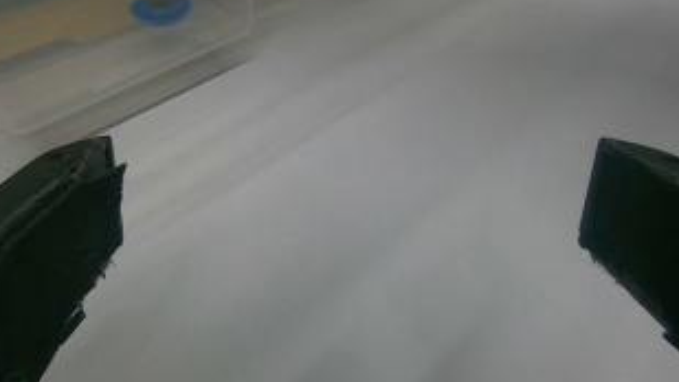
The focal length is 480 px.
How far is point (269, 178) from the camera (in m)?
0.20
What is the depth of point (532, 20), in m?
0.30
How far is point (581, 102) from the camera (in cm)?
24.0
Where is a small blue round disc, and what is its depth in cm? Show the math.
Location: (161, 5)
Opposite edges: (130, 8), (190, 8)
Apparent span = 190 - 130 = 60 px
Actual span ~ 2.6 cm
Distance from the camera = focal length * actual span / apparent span = 480 * 2.6 / 60 = 20.8 cm
